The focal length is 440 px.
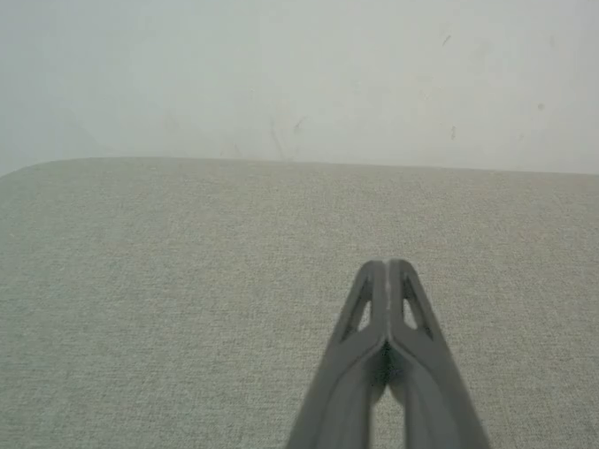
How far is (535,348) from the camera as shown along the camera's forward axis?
0.240 metres

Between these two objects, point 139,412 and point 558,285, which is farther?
point 558,285

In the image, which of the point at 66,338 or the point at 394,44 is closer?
the point at 66,338

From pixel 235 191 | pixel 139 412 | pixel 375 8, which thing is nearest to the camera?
pixel 139 412

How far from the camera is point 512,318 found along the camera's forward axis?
260 mm

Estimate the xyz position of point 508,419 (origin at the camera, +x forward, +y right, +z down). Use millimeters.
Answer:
(211, 106, 102)

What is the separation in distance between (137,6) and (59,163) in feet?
0.711

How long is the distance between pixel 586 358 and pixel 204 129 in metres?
0.580

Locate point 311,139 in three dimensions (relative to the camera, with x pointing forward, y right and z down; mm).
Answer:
(661, 17, -127)

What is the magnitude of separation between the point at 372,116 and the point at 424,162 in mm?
109

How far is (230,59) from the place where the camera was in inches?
24.10

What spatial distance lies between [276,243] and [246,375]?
119mm

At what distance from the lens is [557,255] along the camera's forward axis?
30.7 cm

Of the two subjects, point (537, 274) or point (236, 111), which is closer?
point (537, 274)

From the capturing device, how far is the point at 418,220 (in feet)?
1.191

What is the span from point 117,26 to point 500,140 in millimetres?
545

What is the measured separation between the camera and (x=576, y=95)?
0.560 meters

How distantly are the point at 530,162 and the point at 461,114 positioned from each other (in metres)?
0.141

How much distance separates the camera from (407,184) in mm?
432

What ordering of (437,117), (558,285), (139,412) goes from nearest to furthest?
(139,412), (558,285), (437,117)

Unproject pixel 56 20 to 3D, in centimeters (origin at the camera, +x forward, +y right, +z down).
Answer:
(61.6, -30.4, -26.0)

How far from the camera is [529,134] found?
0.606 m

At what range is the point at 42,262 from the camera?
361mm
